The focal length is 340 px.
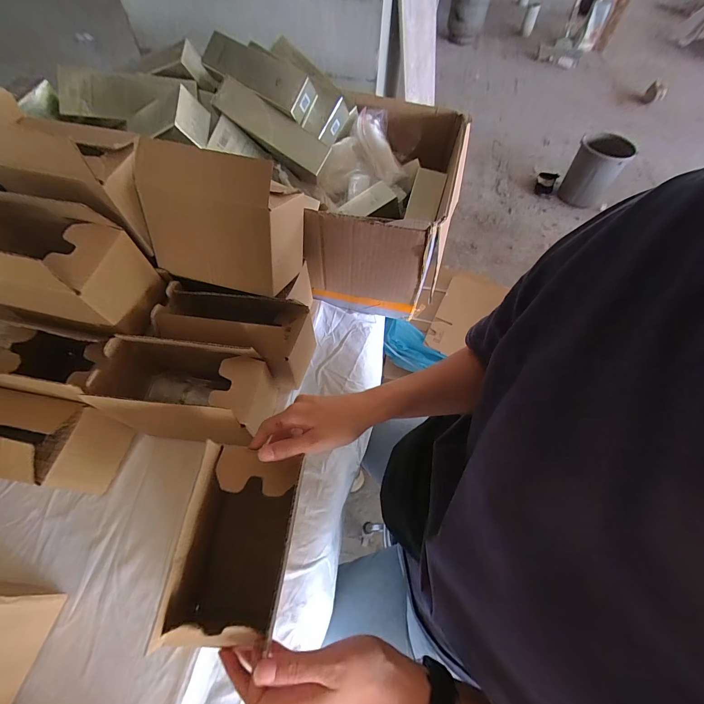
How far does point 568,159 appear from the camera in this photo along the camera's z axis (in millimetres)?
2012

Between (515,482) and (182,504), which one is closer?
(515,482)

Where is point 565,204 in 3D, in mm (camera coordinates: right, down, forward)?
(1178, -815, 1862)

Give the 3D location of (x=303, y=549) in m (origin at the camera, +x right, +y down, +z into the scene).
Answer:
(-0.065, 0.262, 0.448)

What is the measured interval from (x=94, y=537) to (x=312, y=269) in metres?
0.49

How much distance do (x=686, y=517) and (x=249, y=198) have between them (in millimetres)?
426

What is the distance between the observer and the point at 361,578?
0.55m

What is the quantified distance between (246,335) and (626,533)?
1.289 ft

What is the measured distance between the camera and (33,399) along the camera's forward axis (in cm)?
40.8

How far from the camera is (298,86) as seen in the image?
51.8 centimetres

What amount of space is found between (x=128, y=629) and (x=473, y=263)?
164.4 centimetres

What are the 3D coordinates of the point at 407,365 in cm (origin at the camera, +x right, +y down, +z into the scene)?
(16.2, 3.9, 97.8)

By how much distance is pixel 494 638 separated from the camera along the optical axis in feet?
0.78

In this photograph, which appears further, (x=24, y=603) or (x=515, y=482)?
(x=24, y=603)

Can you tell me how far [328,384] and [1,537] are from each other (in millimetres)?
471

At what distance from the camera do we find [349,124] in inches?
24.17

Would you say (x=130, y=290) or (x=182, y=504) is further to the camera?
(x=182, y=504)

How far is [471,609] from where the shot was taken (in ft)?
0.87

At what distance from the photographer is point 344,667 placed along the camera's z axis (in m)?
0.26

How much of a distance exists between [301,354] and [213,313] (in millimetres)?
307

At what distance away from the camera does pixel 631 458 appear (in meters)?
0.18

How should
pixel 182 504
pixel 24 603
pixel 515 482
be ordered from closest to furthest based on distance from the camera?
pixel 515 482
pixel 24 603
pixel 182 504

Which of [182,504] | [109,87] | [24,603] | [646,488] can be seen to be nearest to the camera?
[646,488]
